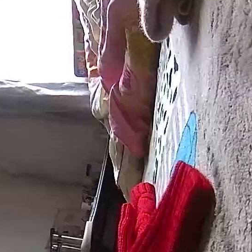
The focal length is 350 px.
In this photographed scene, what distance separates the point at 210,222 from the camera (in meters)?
0.160

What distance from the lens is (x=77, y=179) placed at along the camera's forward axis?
253.9 centimetres

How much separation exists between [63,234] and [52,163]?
0.677m

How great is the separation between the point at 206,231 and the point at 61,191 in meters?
2.459

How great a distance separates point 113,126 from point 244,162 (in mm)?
899

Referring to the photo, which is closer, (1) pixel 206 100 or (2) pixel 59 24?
(1) pixel 206 100

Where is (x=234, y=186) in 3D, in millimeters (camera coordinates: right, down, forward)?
(43, 22, 131)

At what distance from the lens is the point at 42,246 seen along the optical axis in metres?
2.139

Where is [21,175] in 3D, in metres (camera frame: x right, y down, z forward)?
(-0.809, 0.375, 2.578)

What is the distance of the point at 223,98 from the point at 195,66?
0.105 metres

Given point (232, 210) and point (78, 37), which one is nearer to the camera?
point (232, 210)

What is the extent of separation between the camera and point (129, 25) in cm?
77.5

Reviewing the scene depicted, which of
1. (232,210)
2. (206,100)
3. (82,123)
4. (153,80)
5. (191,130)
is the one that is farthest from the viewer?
(82,123)

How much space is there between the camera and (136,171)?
1.096 m

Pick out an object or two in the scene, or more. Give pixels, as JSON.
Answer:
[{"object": "sweater", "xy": [157, 239]}]

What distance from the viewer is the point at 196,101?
0.240 m

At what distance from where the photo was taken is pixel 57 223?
7.413 ft

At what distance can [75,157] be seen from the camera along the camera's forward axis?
2.406m
